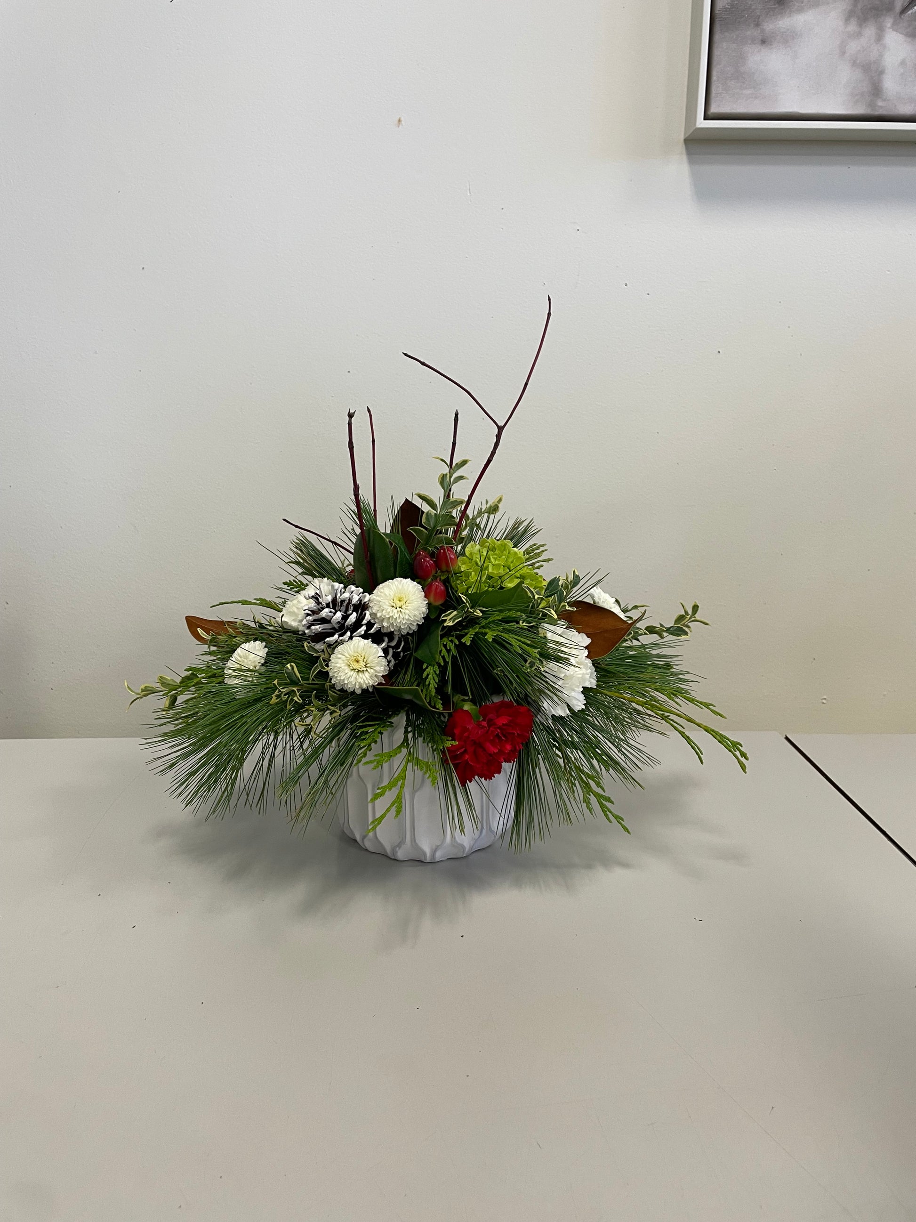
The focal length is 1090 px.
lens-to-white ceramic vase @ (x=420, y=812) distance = 86.3 cm
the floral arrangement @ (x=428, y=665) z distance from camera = 80.6 cm
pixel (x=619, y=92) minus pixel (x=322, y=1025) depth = 47.2 cm
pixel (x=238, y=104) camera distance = 118.4 cm
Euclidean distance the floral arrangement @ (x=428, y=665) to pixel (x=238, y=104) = 73.4 cm
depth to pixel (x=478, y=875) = 86.5 cm
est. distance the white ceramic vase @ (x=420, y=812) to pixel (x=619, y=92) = 81.3 cm
